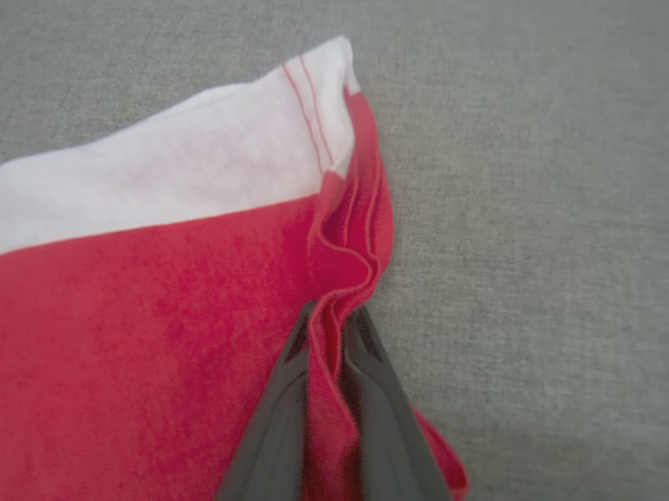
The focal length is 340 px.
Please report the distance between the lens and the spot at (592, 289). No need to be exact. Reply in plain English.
The spot at (592, 289) sits about 96 millimetres away.
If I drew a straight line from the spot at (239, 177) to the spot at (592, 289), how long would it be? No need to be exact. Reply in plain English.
Best guess: 108 millimetres.
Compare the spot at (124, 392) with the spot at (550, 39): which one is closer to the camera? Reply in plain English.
The spot at (124, 392), by the look of it.
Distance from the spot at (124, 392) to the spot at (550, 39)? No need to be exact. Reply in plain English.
174 millimetres or so.
